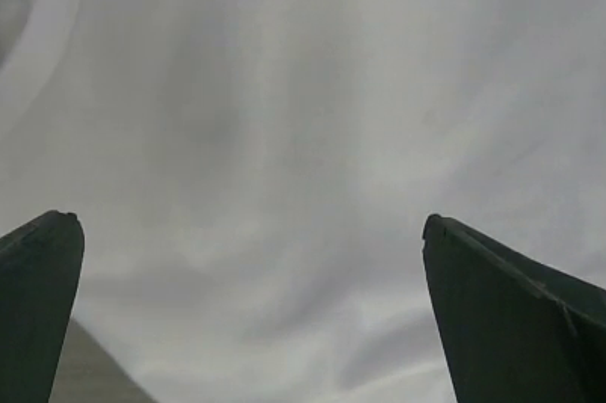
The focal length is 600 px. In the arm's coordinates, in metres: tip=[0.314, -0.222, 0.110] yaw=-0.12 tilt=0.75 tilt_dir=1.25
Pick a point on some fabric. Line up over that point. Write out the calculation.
Fabric: at (251, 30)
Spot straight below the gripper: (210, 170)
Gap right in the picture ≈ 0.016 m
Gap up in the picture ≈ 0.055 m
Picture right, in the arm's axes = (cos(yaw), sin(yaw)) = (cos(-0.12), sin(-0.12)) = (0.993, -0.120)
Picture up, in the arm's axes = (-sin(yaw), cos(yaw)) = (0.120, 0.993)
Move = gap right * picture right + gap up * picture up = 0.016 * (0.993, -0.120) + 0.055 * (0.120, 0.993) = (0.022, 0.053) m
New position = tip + move = (0.314, -0.222) + (0.022, 0.053) = (0.336, -0.169) m
Length of the move = sqrt(0.022^2 + 0.053^2) = 0.057 m
Lined up already (within 0.02 m)? 0.057 >= 0.02, so no
